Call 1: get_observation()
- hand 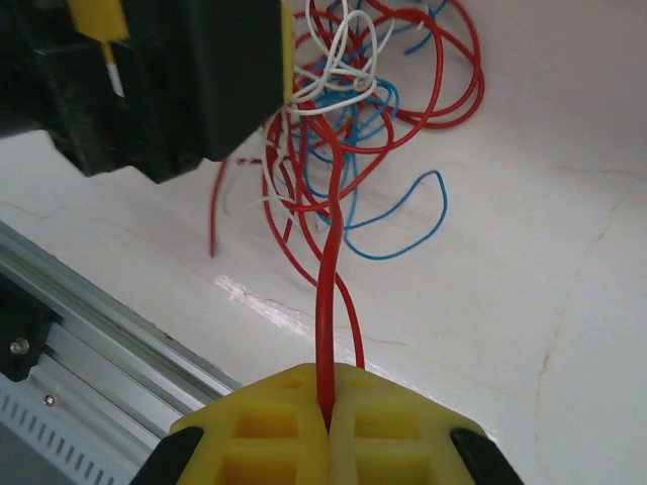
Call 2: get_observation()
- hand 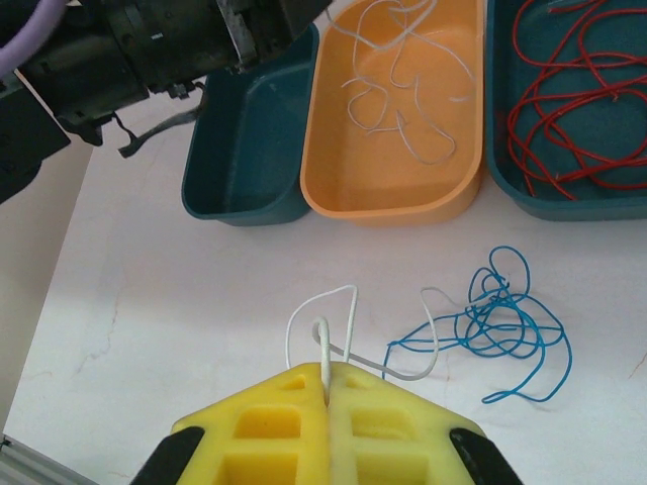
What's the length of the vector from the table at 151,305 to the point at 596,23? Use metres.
Close to 0.573 m.
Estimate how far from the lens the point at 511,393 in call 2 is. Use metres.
That's 0.302 m.
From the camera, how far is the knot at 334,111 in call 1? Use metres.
Around 0.244 m.
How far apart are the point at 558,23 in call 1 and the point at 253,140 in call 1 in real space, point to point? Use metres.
I'd say 0.187 m.
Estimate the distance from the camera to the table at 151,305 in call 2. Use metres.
It's 0.528 m away.
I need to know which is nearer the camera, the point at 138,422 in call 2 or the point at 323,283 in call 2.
The point at 323,283 in call 2 is nearer.
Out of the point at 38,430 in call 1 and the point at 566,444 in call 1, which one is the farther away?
My answer is the point at 38,430 in call 1.
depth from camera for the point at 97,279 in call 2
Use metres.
About 0.604 m.
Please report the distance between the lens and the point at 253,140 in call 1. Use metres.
Depth: 0.264 m.
